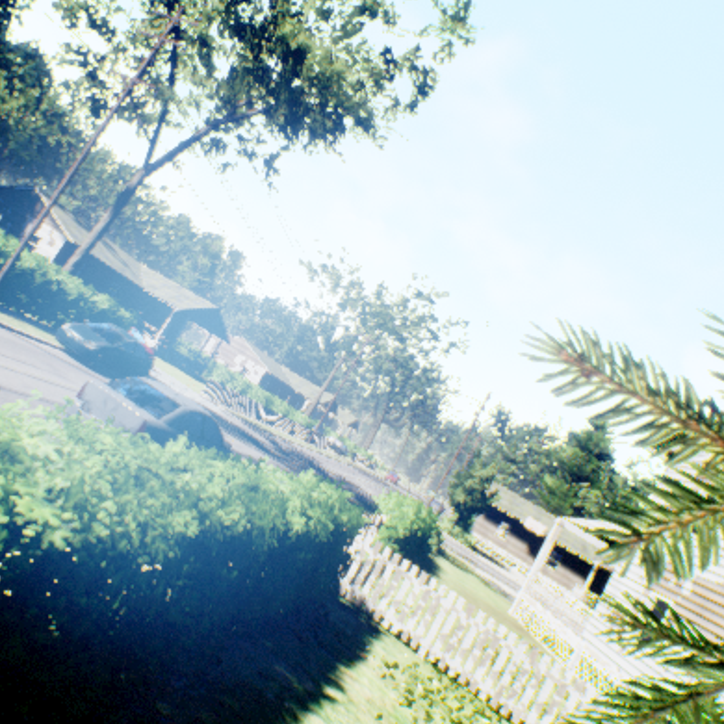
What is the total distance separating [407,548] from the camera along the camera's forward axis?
19369mm

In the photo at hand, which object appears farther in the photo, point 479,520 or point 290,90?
point 479,520

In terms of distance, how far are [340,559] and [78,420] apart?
6896 mm

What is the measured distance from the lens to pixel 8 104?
6209cm

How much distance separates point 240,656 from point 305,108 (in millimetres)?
26487

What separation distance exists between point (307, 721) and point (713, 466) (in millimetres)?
5817

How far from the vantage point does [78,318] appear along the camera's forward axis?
83.6ft

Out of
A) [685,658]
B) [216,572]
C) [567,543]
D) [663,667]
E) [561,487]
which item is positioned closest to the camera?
[685,658]

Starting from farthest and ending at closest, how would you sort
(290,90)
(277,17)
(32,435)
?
(290,90)
(277,17)
(32,435)

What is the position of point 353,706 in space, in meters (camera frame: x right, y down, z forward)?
(-0.16, 4.12, 7.63)

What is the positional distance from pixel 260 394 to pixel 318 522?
189 feet

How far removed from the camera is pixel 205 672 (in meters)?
6.04

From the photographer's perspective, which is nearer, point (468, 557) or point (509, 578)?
point (468, 557)

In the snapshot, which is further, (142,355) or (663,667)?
(142,355)

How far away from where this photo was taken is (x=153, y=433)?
10.4 metres

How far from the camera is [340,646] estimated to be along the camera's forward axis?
30.6 ft

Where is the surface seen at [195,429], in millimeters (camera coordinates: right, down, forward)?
(-3429, 1374, 11955)

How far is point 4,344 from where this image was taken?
15.0m

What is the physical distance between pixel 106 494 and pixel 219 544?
1.79 meters

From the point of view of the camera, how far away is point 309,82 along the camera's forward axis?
27342mm

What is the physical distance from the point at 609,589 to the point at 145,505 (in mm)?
20816

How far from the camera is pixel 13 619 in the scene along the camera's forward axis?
115 inches

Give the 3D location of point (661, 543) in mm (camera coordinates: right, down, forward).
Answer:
(943, 570, 2141)
